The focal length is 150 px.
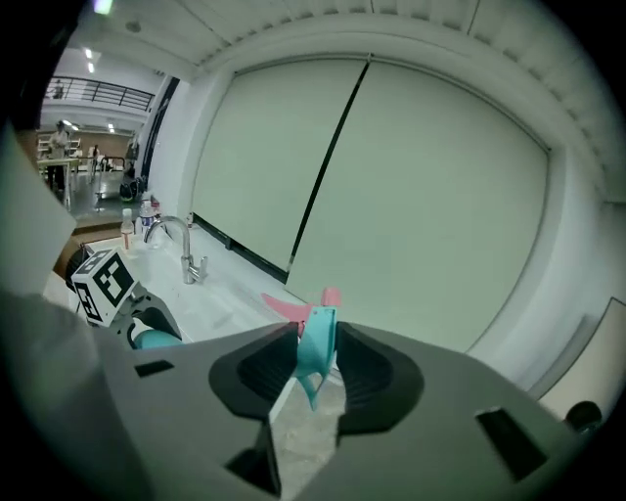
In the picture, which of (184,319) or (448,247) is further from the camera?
(448,247)

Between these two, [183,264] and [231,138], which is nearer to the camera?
[183,264]

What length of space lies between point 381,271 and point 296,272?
0.692 m

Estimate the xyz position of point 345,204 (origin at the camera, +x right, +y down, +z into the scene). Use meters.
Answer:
(0.213, -0.320, 1.008)

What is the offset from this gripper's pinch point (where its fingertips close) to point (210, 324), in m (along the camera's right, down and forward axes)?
(-0.324, 0.181, 0.273)

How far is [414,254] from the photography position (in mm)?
898

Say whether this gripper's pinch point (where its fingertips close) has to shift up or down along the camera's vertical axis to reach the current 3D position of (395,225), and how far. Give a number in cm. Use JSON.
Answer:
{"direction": "up", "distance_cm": 21.8}

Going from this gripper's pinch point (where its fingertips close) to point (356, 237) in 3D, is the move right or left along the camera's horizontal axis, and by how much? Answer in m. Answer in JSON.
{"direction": "right", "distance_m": 0.298}

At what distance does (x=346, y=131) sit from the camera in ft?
2.919

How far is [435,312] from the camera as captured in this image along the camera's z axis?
892 millimetres

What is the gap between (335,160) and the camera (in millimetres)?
967

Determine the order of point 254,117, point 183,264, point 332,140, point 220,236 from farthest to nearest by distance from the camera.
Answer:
point 220,236
point 254,117
point 332,140
point 183,264

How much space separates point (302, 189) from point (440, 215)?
3.294 ft

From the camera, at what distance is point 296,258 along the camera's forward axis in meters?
1.237

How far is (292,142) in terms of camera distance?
3.445 feet

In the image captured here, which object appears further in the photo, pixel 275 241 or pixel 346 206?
pixel 275 241

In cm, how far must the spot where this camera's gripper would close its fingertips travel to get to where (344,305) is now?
115.7

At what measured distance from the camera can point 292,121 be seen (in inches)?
39.79

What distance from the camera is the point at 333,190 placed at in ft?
3.341

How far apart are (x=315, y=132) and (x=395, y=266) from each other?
1177 millimetres

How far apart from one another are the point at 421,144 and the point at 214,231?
7.544 feet

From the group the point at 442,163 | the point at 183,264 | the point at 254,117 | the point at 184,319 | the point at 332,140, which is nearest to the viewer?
the point at 184,319

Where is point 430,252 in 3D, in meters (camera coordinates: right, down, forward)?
(0.780, 0.018, 0.851)

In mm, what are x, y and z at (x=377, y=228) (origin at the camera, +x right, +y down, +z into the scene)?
(420, -149, 961)

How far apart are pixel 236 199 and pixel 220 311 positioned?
129.9 cm

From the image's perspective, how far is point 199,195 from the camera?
162.7 cm

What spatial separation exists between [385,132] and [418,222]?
2.155 feet
